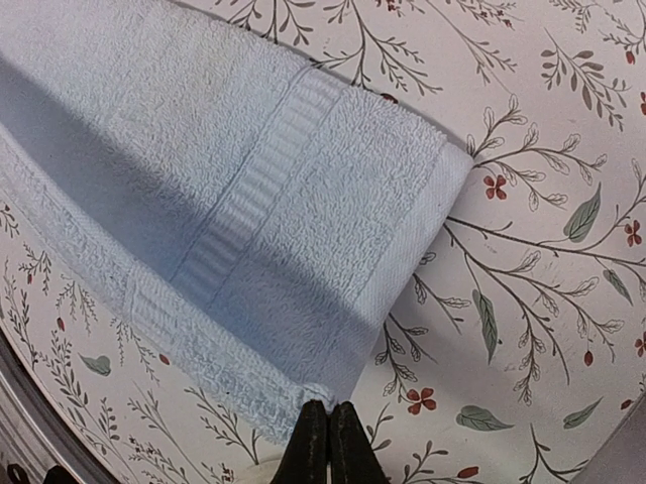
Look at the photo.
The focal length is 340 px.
depth from camera for the towel near (252,182)
Spell it out.
Fifteen centimetres.
depth from camera for the point at (561,139)
Spell it out.
Fourteen centimetres.
depth from camera for the point at (525,380)
Spell it out.
Fourteen centimetres.
